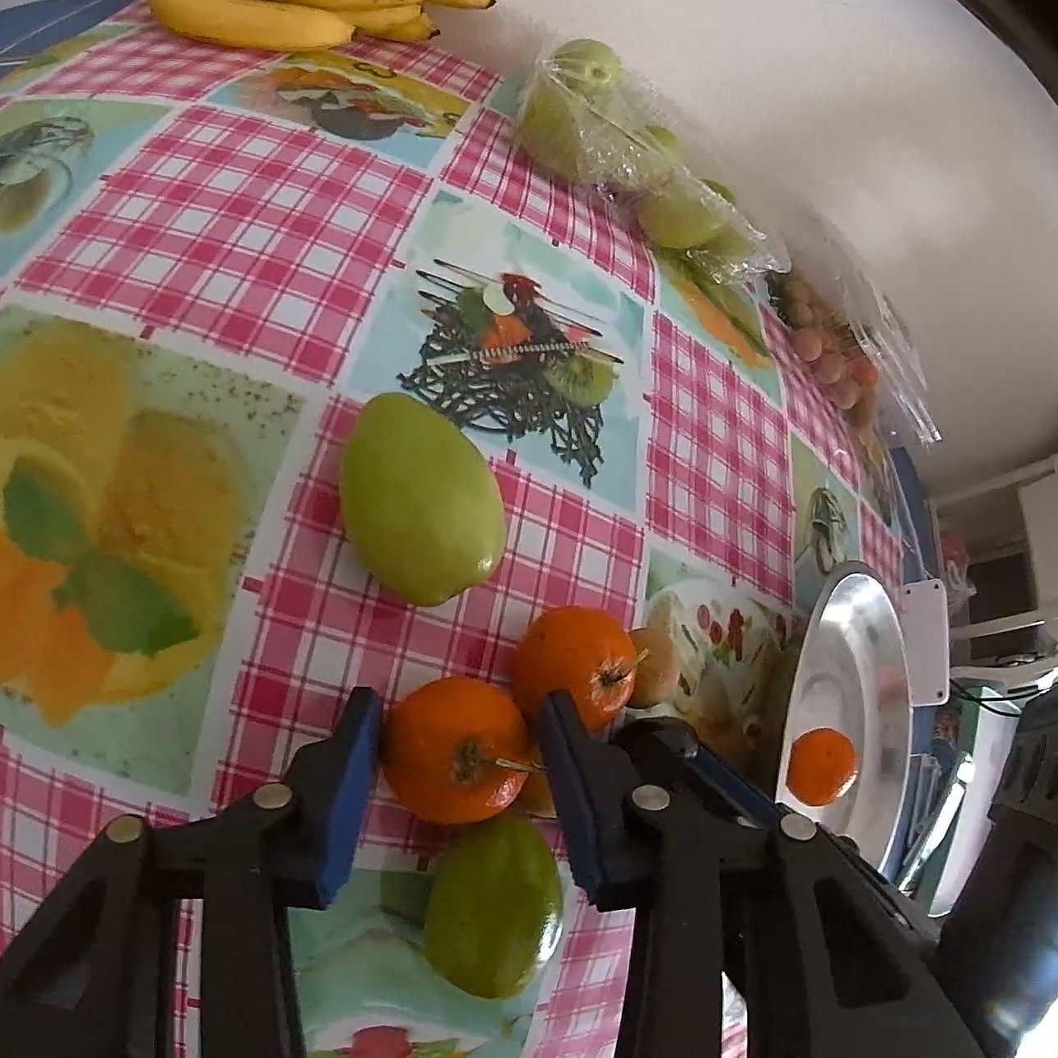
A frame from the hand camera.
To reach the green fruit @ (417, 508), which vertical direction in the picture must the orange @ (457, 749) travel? up
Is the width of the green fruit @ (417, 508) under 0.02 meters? no
